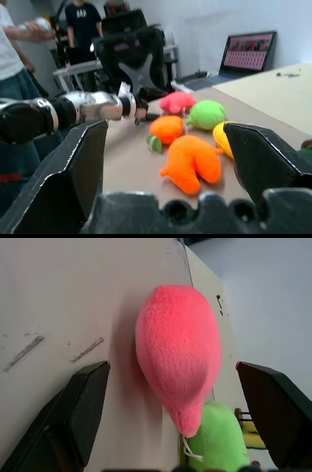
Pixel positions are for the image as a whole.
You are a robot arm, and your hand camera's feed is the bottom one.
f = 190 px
Depth reading at the toy located at <178, 355>, in cm? 10.3 centimetres
In the actual world, point <60, 446> is how far from point <17, 339>, in cm? 4.6 centimetres
I need to know which is nearer the camera, point <157, 437> or point <36, 324>. Point <36, 324>
